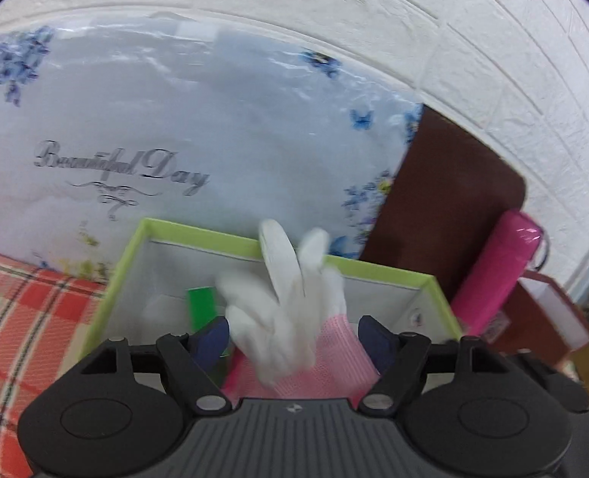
1. Depth estimate for the spot at (148,128), please. Round it.
7 inches.
2. Depth estimate for the spot at (417,104), please. Round it.
8 inches.
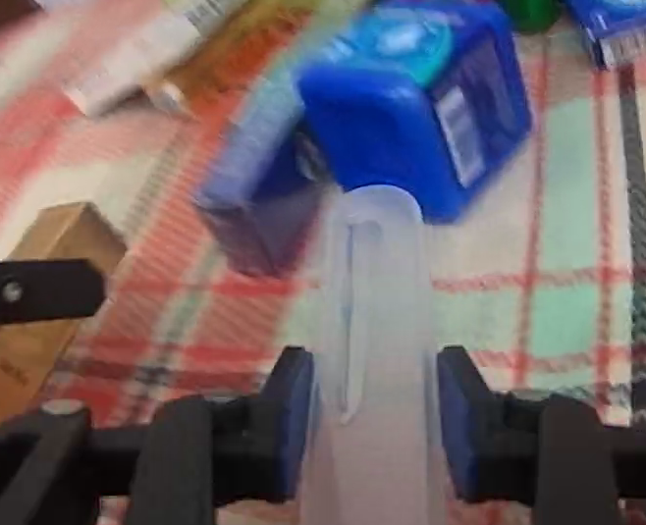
3. Depth estimate for the spot at (578,381), please. Round it.
7 inches.
4. Depth estimate for the spot at (614,256), please. Round it.
8 inches.
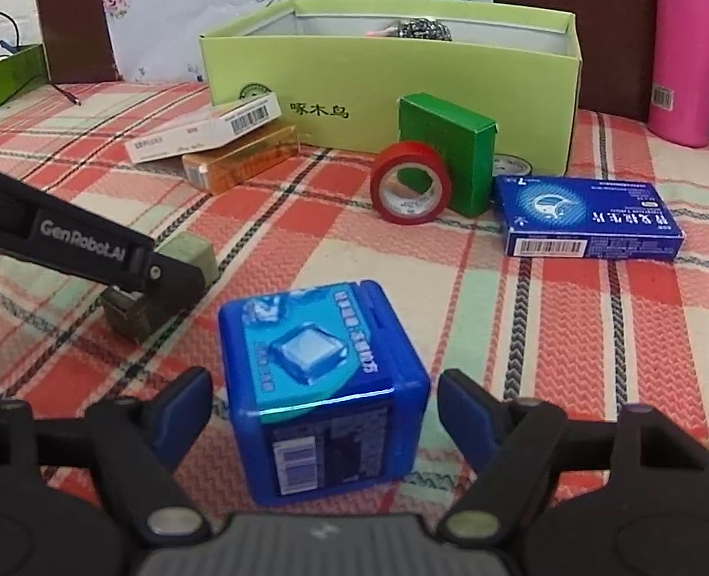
5. Depth estimate for the spot at (524,29), please. Round it.
16 inches.
6. Depth estimate for the spot at (384,114), please. Round it.
13 inches.
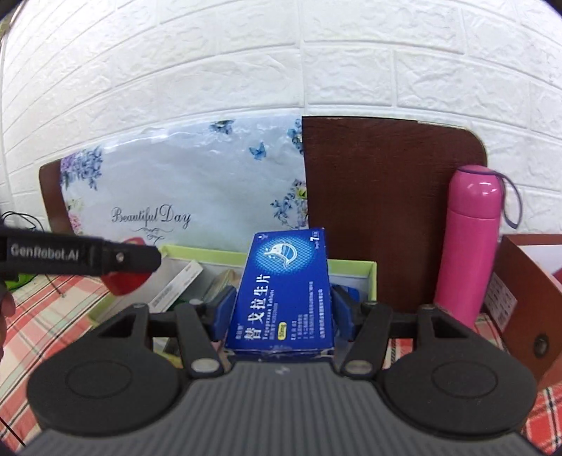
7. Depth estimate for the spot at (421,216), please. Round it.
11 inches.
8. Depth estimate for the spot at (350,312), please. Round it.
4 inches.
